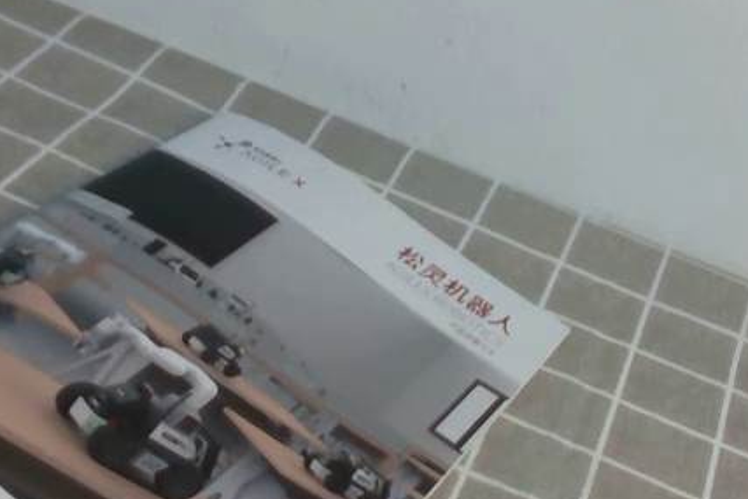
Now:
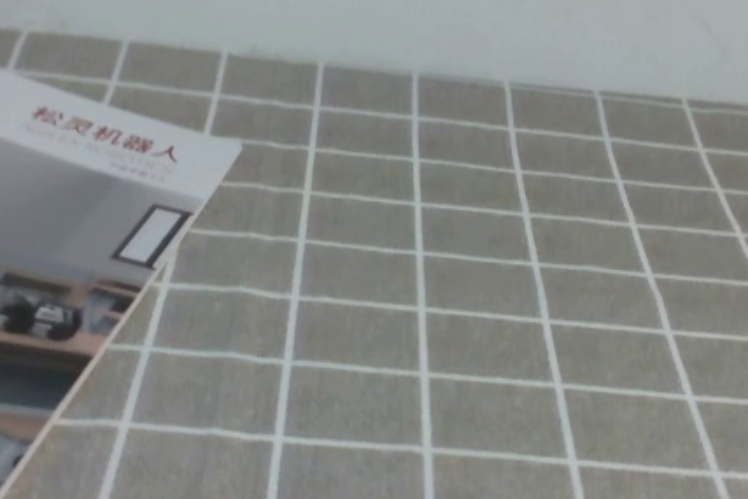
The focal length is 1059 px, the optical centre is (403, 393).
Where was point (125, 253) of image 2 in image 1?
[440, 428]
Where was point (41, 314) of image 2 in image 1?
[357, 476]
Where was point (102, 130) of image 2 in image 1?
[452, 284]
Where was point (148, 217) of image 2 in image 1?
[468, 393]
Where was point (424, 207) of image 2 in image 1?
[723, 449]
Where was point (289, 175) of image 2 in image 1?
[605, 375]
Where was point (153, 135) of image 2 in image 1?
[494, 299]
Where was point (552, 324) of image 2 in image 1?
out of view
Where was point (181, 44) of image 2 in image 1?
[543, 196]
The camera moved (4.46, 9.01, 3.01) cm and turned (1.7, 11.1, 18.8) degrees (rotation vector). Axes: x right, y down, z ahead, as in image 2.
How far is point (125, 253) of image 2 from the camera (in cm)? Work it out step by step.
Same point in image 1: (440, 428)
Lens distortion: small
Corrected for the turn = (440, 428) rotated by (-1.7, -11.1, -18.8) degrees = (252, 479)
Shift in y = 479 - 253 = 226 px
Pixels from centre = 479 - 393 = 86 px
Depth = (focal length × move down - pixels from centre × move ahead) / shift = (1059 × 9.01 - 86 × 3.01) / 226 = (9541.59 - 258.86) / 226 = 9282.73 / 226 = 41.1 cm
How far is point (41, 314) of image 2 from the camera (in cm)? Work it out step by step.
Same point in image 1: (357, 476)
Lens distortion: small
Corrected for the turn = (357, 476) rotated by (-1.7, -11.1, -18.8) degrees = (186, 554)
Shift in y = 554 - 314 = 240 px
Pixels from centre = 554 - 393 = 161 px
Depth = (focal length × move down - pixels from centre × move ahead) / shift = (1059 × 9.01 - 161 × 3.01) / 240 = (9541.59 - 484.61) / 240 = 9056.98 / 240 = 37.7 cm
